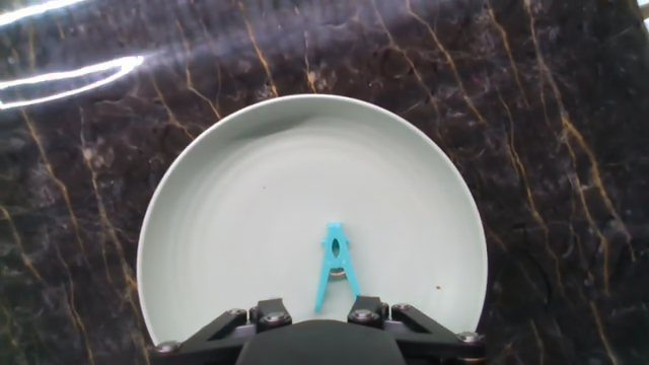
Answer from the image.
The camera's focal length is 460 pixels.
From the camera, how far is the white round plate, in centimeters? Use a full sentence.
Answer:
The depth of the white round plate is 28.3 centimetres.
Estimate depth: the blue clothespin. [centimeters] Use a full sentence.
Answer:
Measured from the camera, the blue clothespin is 27.8 centimetres away.
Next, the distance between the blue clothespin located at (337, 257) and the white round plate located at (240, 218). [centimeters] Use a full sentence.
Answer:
The straight-line distance between the blue clothespin located at (337, 257) and the white round plate located at (240, 218) is 6.4 centimetres.
